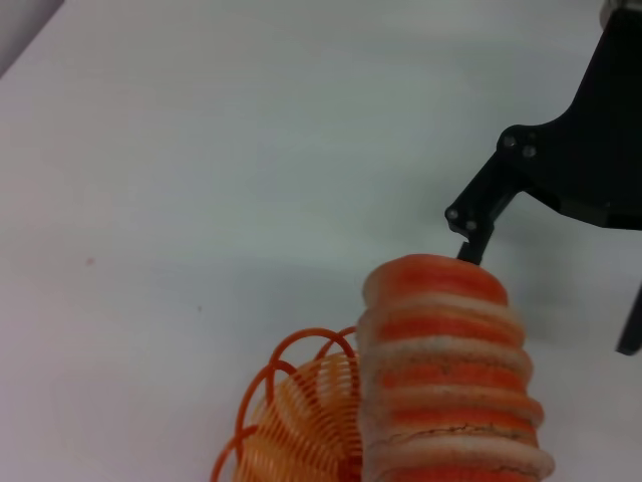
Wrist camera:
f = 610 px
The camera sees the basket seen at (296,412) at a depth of 0.287 meters.
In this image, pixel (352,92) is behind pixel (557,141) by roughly 0.228 meters.
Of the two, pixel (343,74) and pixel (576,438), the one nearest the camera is pixel (576,438).
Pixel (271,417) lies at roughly 0.278 meters from the camera.
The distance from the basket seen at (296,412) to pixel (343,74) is 0.301 meters.
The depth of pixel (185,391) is 0.321 meters.
